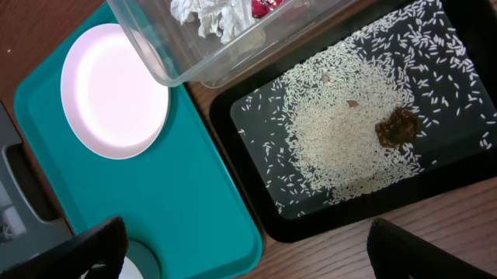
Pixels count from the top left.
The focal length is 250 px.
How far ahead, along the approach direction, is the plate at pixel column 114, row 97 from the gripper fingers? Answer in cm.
Approx. 28.5 centimeters

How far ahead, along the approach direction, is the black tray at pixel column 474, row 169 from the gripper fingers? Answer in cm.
Approx. 14.5 centimeters

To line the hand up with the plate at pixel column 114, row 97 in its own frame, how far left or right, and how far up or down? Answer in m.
0.195 meters left / 0.026 meters down

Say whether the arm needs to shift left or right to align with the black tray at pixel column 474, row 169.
Right

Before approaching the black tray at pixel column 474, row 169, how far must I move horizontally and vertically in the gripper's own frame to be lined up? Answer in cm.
22.8 centimeters right / 6.1 centimeters down

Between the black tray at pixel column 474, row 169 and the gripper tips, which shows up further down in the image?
The gripper tips

